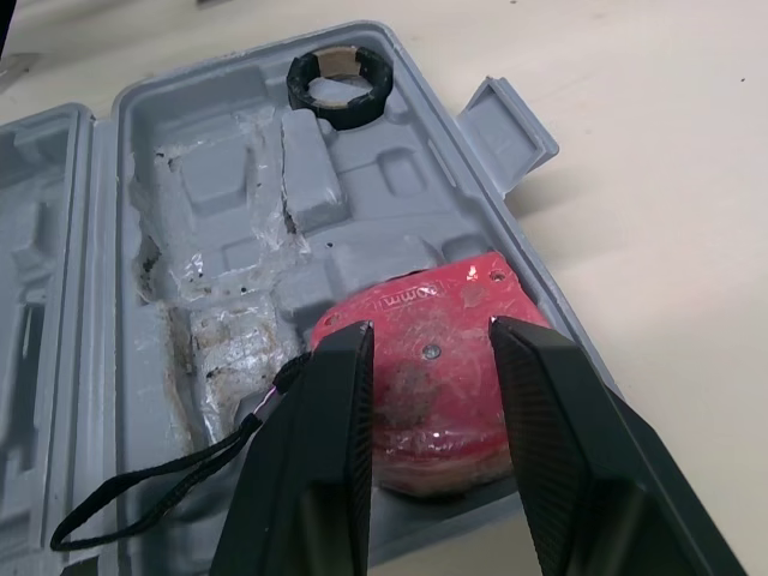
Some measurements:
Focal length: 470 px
Input: Hey, how wide's the black tape roll located at column 337, row 60 (inches)?
Output: 1.7in
Input: What depth would a depth sensor at the camera report for the black tape roll located at column 337, row 60 (inches)?
Output: 8.1in
